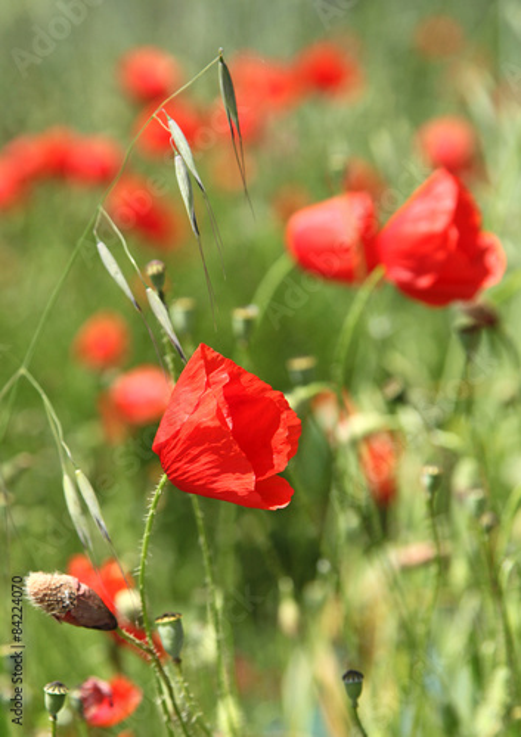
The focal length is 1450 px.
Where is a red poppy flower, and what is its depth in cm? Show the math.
Position in the image: (228, 434)
Edge pixels: (186, 364), (272, 509)
Apparent span = √((272 - 186)² + (509 - 364)²) = 169 px
Actual span ≈ 5.8 cm
Depth = focal length · actual span / apparent span = 1450 · 5.8 / 169 = 49.8 cm
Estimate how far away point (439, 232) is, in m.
0.70
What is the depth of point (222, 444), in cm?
49.4
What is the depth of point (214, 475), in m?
0.50
